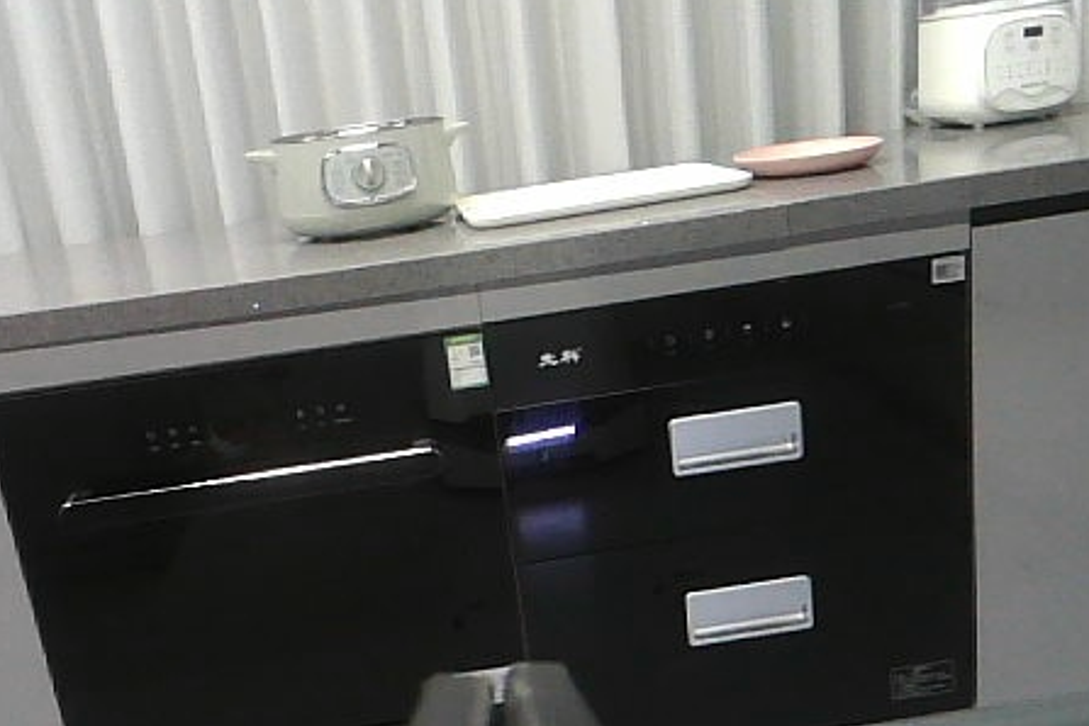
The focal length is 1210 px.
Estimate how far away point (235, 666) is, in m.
1.562
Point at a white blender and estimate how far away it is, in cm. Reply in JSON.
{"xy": [995, 8], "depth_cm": 176.2}
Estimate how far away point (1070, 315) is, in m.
1.461
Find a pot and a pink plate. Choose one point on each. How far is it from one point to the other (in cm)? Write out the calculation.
Pot: pixel (361, 179), depth ≈ 170.6 cm
Pink plate: pixel (800, 157), depth ≈ 168.1 cm
Gap in the image plane ≈ 61.0 cm
Depth gap = 170.6 − 168.1 = 2.5 cm
Total distance = √(gap in the image plane² + depth gap²) = √(61.0² + 2.5²) = 61.1 cm
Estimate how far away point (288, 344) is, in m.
1.434
